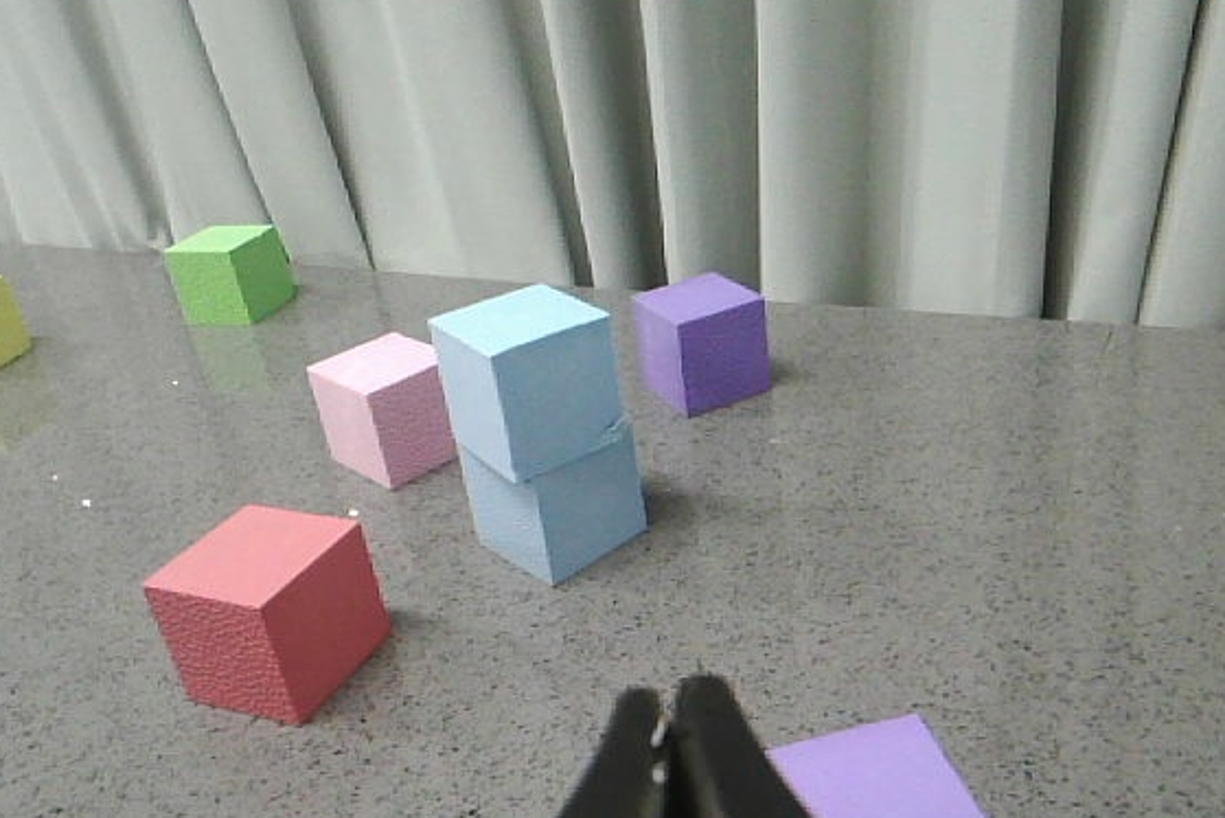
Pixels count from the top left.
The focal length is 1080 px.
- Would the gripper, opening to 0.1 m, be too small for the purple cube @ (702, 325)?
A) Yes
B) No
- B
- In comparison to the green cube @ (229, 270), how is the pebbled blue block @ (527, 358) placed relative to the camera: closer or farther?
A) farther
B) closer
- B
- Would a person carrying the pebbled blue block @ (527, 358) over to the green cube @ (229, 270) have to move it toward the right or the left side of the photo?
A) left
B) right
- A
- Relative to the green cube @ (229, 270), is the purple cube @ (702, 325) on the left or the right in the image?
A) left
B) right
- B
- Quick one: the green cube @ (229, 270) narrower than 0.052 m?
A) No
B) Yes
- A
